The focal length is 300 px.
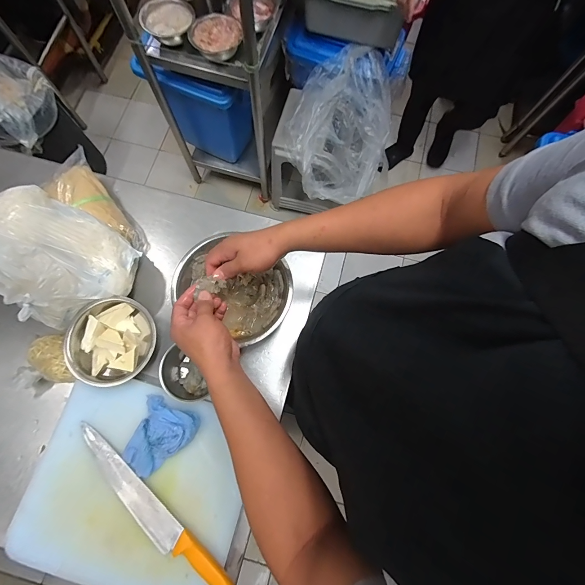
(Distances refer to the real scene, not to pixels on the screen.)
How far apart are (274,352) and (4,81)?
1.674m

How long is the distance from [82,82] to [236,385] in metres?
2.356

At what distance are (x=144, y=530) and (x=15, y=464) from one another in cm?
31.4

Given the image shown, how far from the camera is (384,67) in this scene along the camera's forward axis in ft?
3.986

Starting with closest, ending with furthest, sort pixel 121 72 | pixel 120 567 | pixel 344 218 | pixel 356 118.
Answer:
pixel 344 218
pixel 120 567
pixel 356 118
pixel 121 72

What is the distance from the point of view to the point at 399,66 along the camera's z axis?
49.35 inches

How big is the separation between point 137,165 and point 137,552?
1874 mm

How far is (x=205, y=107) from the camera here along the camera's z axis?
122.6 centimetres

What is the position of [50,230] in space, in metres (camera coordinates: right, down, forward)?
(-0.461, -0.118, 0.577)

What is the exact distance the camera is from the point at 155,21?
1.012m

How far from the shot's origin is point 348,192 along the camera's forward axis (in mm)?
1355

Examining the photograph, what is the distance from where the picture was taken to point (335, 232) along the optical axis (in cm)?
45.3

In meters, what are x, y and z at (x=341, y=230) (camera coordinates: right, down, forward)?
(0.073, -0.092, 0.450)

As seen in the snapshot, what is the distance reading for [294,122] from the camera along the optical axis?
4.149 ft

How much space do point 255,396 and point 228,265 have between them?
8.07 inches

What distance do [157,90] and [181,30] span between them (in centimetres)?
29.2

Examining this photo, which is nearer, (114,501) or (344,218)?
(344,218)

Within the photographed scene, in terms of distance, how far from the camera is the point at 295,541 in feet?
1.064

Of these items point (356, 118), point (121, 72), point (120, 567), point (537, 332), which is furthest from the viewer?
point (121, 72)

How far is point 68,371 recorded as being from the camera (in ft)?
1.980

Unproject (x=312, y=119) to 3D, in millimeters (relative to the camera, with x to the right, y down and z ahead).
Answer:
(83, -702, 1227)

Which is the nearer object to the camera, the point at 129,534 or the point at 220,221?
the point at 129,534

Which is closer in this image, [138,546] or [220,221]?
[138,546]
